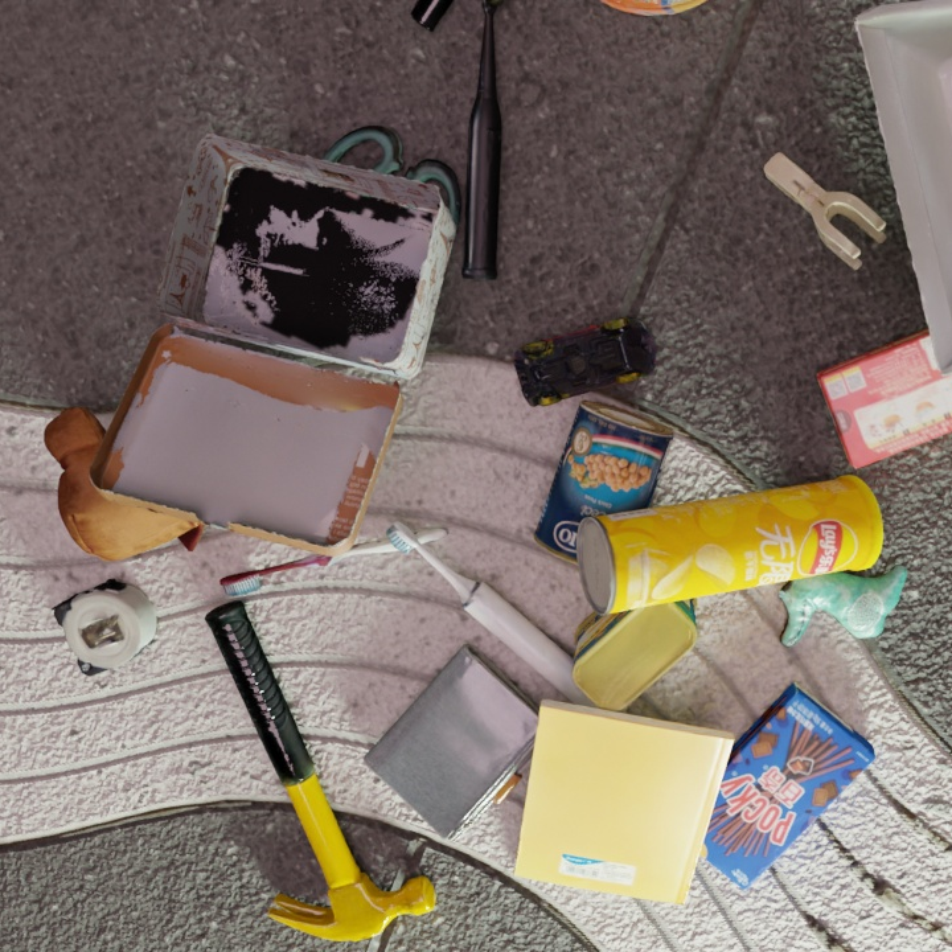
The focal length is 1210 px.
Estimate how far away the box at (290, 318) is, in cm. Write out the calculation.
Edges: (266, 147), (128, 549)
Actual span across the line of sight ~ 28.9 cm
Apparent span = sqrt((266 - 128)**2 + (549 - 147)**2) = 425 px
Depth = focal length * actual span / apparent span = 1210 * 28.9 / 425 = 82.3 cm
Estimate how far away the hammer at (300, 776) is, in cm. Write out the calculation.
Edges: (212, 609), (418, 916)
Actual span across the line of sight ~ 29.8 cm
Apparent span = sqrt((418 - 212)**2 + (916 - 609)**2) = 370 px
Depth = focal length * actual span / apparent span = 1210 * 29.8 / 370 = 97.5 cm
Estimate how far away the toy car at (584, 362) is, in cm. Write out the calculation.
Edges: (518, 380), (654, 341)
Actual span across the line of sight ~ 10.6 cm
Apparent span = sqrt((654 - 518)**2 + (380 - 341)**2) = 141 px
Depth = focal length * actual span / apparent span = 1210 * 10.6 / 141 = 91.0 cm
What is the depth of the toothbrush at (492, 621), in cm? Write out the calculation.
Edges: (387, 530), (589, 700)
Actual span across the line of sight ~ 20.5 cm
Apparent span = sqrt((589 - 387)**2 + (700 - 530)**2) = 264 px
Depth = focal length * actual span / apparent span = 1210 * 20.5 / 264 = 94.0 cm
